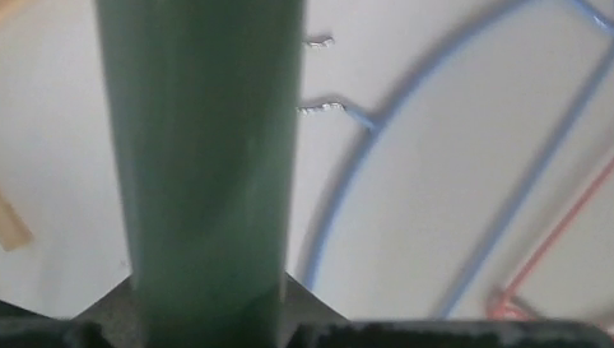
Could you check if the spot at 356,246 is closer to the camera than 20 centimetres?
No
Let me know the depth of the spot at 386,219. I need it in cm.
38.8
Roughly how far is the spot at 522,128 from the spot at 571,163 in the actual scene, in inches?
1.7
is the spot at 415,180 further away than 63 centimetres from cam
No
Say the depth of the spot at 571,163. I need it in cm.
41.3
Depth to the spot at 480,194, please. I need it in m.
0.401
